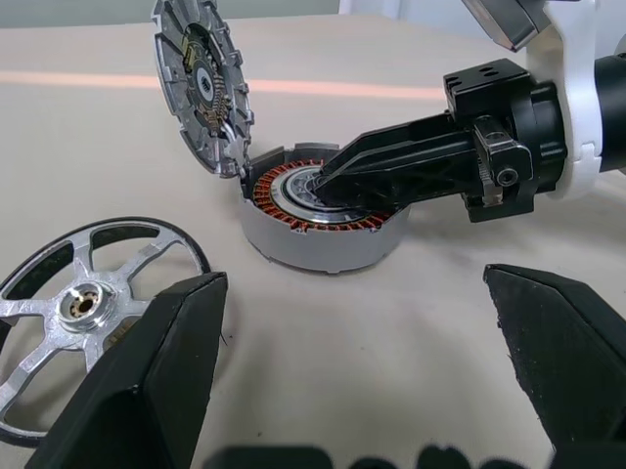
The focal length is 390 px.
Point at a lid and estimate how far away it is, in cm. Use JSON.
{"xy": [199, 61], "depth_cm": 16.2}
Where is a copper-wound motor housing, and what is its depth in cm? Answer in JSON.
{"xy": [300, 234], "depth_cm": 15.9}
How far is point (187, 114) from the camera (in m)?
0.140
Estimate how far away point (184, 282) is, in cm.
9.0
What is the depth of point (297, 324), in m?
0.151
